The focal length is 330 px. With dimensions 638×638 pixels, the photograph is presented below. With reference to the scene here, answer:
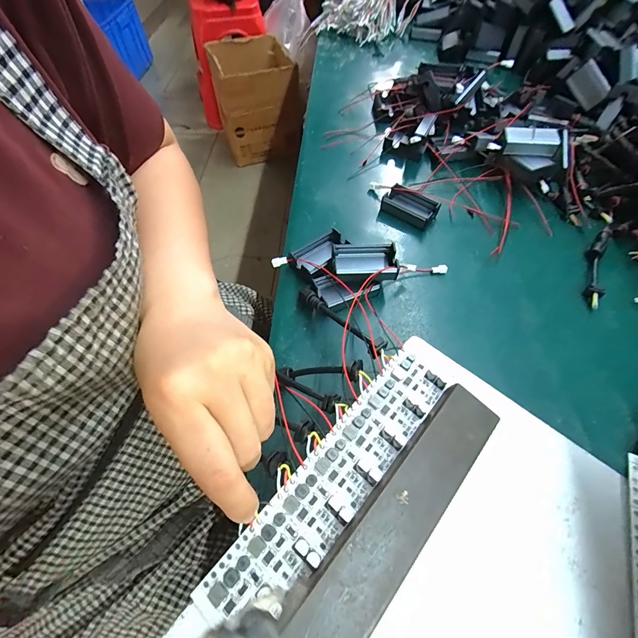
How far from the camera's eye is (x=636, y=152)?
0.332 m

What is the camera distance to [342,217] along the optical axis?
0.334 metres

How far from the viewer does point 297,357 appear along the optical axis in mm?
253

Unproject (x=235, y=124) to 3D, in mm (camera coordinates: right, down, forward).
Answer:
(-341, -798, 1349)

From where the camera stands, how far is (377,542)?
15.0 cm

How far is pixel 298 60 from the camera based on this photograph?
1.244m

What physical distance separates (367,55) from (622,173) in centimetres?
42.5

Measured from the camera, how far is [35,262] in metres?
0.141

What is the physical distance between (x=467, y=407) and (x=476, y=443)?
19 mm

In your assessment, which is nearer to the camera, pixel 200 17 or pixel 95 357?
pixel 95 357

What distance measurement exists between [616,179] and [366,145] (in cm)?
26.7

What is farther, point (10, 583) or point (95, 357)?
point (10, 583)

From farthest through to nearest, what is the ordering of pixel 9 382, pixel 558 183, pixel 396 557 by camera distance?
pixel 558 183
pixel 396 557
pixel 9 382

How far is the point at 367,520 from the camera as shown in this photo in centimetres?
15.4

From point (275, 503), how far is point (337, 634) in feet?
0.188

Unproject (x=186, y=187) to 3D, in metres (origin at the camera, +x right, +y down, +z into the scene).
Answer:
(-0.114, -0.113, 0.285)

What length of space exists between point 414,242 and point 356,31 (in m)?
0.462

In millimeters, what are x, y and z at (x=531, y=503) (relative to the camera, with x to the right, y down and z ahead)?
(113, 99, 176)

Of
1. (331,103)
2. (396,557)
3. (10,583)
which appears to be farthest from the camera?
(331,103)

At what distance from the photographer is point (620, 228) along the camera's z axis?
32.5cm

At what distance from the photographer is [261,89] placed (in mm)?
1278

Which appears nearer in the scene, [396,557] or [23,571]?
[396,557]

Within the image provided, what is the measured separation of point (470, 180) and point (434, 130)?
95 millimetres
